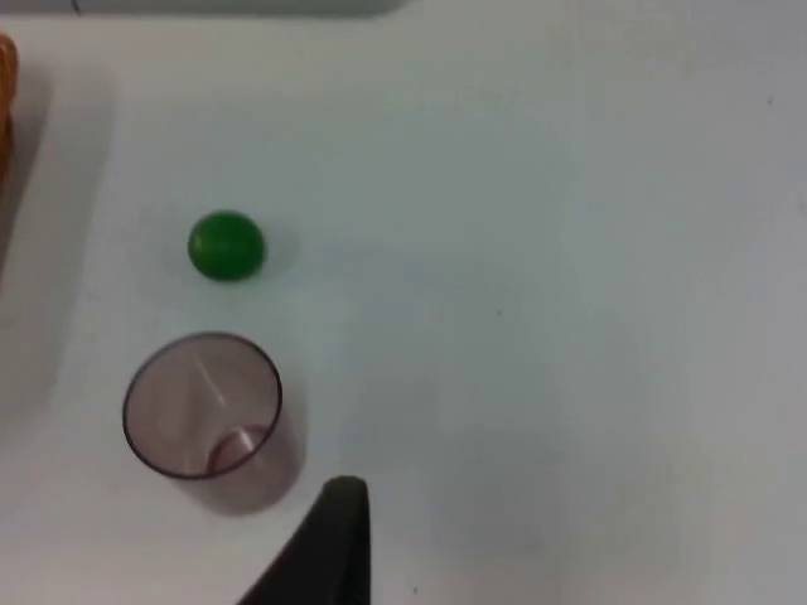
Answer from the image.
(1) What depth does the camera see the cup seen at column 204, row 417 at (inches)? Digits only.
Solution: 16.0
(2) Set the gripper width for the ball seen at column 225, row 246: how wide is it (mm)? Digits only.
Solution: 46
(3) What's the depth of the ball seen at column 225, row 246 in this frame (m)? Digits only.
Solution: 0.457
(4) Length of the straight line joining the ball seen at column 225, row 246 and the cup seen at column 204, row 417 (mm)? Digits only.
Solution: 108
